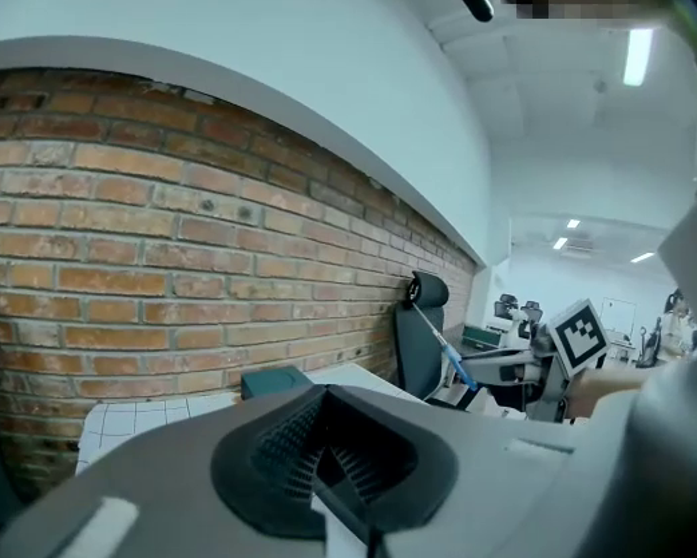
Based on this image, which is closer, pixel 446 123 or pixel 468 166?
pixel 446 123

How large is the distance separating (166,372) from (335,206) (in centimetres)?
62.8

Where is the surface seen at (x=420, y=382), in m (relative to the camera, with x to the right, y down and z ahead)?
(0.344, 0.474, 0.863)

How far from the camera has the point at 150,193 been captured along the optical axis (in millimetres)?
264

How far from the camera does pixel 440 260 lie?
131.1 centimetres

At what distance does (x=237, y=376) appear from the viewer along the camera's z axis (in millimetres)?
438

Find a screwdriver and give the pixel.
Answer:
(448, 353)

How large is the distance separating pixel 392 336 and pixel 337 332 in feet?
1.273

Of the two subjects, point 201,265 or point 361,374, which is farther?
point 361,374

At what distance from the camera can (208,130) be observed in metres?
0.317

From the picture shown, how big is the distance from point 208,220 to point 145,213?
128 mm

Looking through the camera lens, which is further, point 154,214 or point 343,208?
point 343,208

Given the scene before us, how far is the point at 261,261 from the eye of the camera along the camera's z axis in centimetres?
45.8

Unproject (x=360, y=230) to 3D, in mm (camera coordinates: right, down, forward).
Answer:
(43, -168, 698)

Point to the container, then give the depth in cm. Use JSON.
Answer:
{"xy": [274, 382], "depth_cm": 42.0}

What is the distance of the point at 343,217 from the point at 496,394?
0.581 m

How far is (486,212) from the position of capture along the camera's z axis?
1.862 m

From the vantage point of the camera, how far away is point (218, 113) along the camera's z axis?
321mm

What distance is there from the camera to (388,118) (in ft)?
1.749
